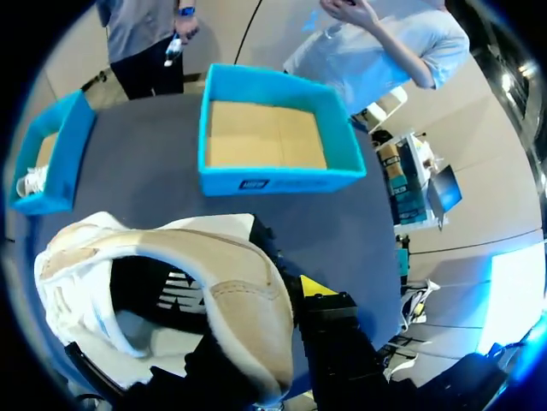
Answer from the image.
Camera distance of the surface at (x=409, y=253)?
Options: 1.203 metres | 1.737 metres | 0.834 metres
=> 1.737 metres
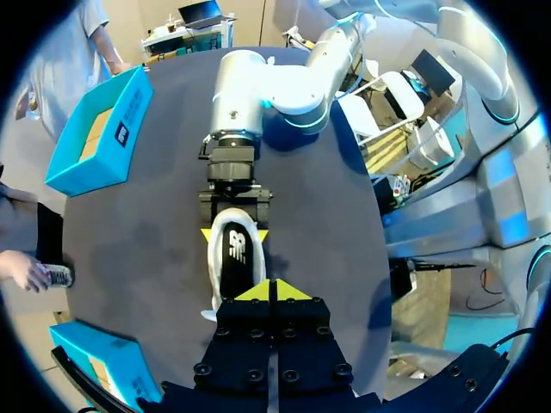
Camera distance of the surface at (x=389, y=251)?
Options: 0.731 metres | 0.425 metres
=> 0.731 metres
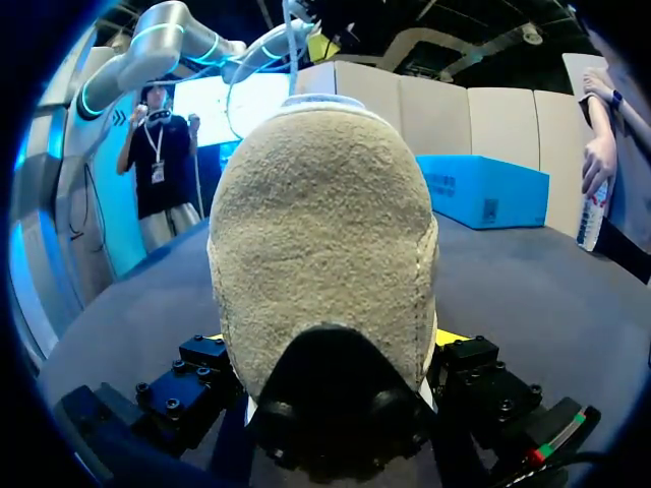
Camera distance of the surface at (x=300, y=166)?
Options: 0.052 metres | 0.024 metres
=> 0.052 metres
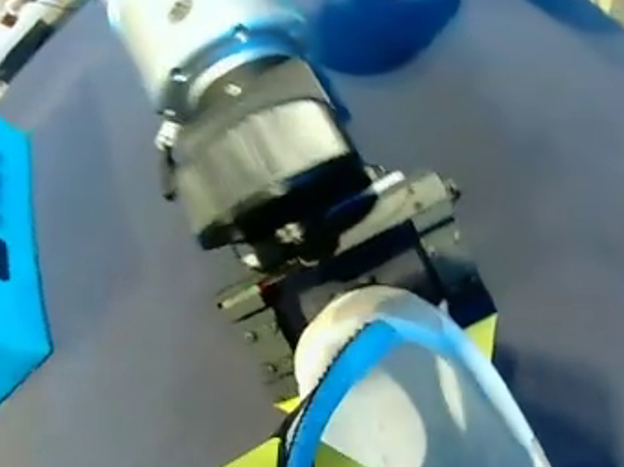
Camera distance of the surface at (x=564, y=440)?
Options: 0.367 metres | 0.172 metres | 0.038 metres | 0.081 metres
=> 0.172 metres
